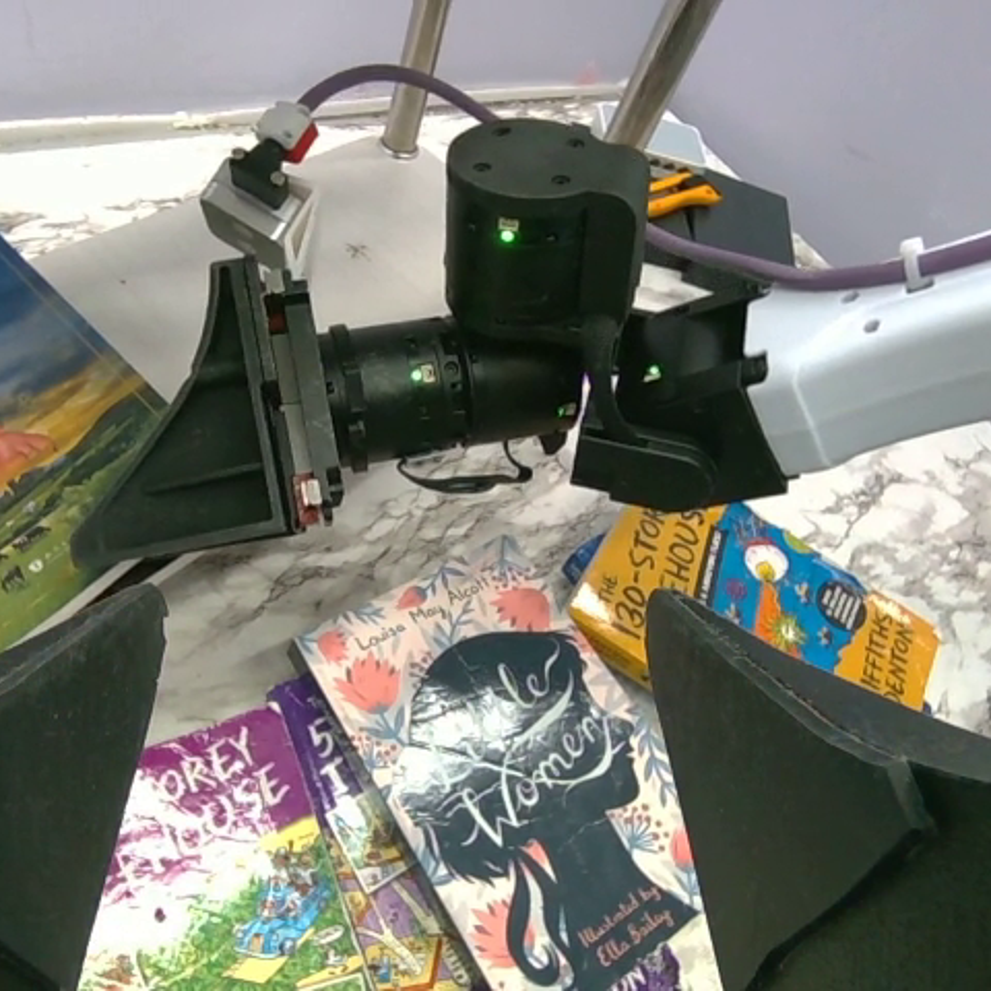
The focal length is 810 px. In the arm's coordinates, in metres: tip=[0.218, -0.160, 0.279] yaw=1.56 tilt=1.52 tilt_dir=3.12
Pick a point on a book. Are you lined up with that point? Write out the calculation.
Book: at (219, 892)
Going straight down, the gripper lands at: (283, 883)
Gap right in the image: about -0.025 m
Gap up in the image: about -0.004 m
Image right, in the arm's axes = (cos(yaw), sin(yaw)) = (cos(1.56), sin(1.56)) = (0.011, 1.000)
Image up, in the arm's axes = (-sin(yaw), cos(yaw)) = (-1.000, 0.011)
Move = gap right * image right + gap up * image up = -0.025 * (0.011, 1.000) + (-0.004) * (-1.000, 0.011) = (0.004, -0.025) m
Target = tip + move = (0.218, -0.160) + (0.004, -0.025) = (0.222, -0.185) m
Distance to move = sqrt(0.004^2 + (-0.025)^2) = 0.025 m
Lined up (within 0.02 m)? 0.025 >= 0.02, so no
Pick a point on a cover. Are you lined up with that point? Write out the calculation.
Cover: at (523, 775)
Going straight down, the gripper lands at: (283, 883)
Gap right in the image: about 0.101 m
Gap up in the image: about 0.048 m
Image right, in the arm's axes = (cos(yaw), sin(yaw)) = (cos(1.56), sin(1.56)) = (0.011, 1.000)
Image up, in the arm's axes = (-sin(yaw), cos(yaw)) = (-1.000, 0.011)
Move = gap right * image right + gap up * image up = 0.101 * (0.011, 1.000) + 0.048 * (-1.000, 0.011) = (-0.047, 0.102) m
Target = tip + move = (0.218, -0.160) + (-0.047, 0.102) = (0.171, -0.058) m
Distance to move = sqrt((-0.047)^2 + 0.102^2) = 0.112 m
Lined up (within 0.02 m)? 0.112 >= 0.02, so no
